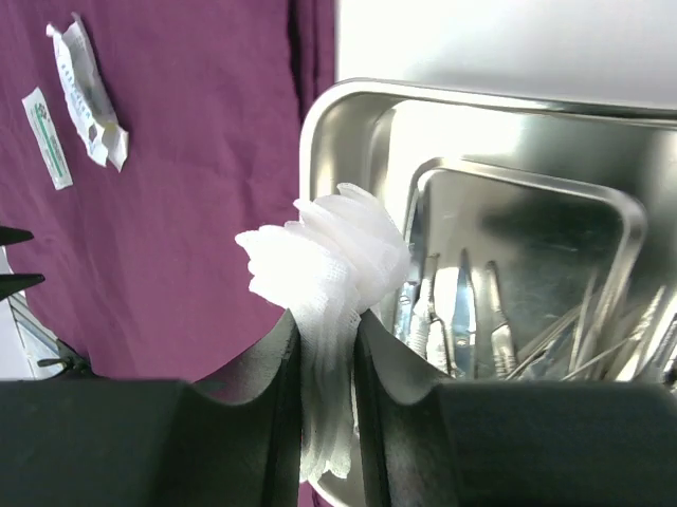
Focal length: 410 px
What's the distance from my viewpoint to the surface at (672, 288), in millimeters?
It's roughly 150 millimeters from the lens.
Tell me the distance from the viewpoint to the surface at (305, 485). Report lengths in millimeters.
Looks like 326 millimeters.
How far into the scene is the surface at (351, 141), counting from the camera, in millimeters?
It's about 187 millimeters away.
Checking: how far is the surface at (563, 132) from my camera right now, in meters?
I'd estimate 0.155 meters.
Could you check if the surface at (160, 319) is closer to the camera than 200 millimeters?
No
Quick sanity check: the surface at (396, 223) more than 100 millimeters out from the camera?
Yes
